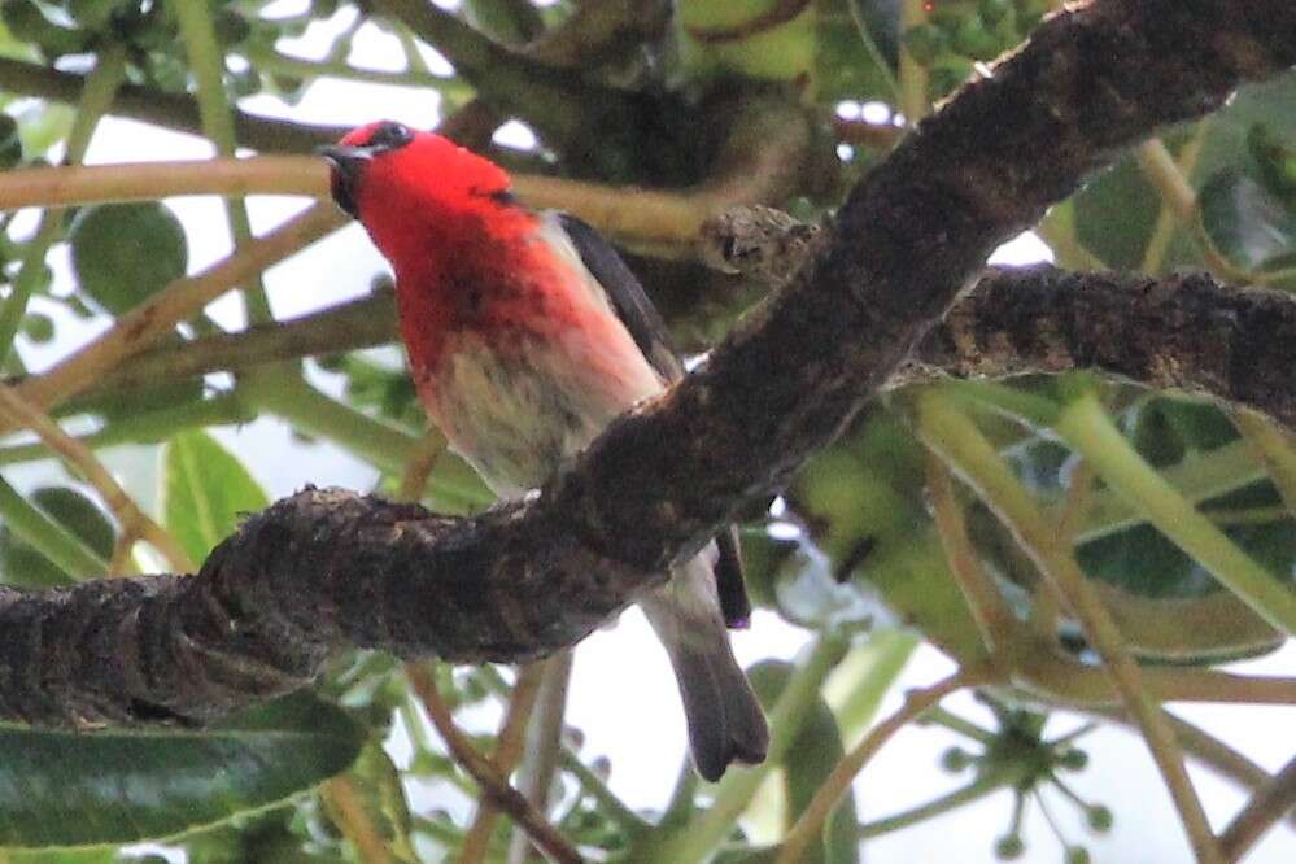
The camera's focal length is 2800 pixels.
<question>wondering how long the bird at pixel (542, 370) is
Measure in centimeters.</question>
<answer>11.2 cm</answer>
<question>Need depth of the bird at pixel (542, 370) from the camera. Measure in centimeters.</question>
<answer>42.1 cm</answer>
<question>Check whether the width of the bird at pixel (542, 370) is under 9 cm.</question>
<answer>yes</answer>
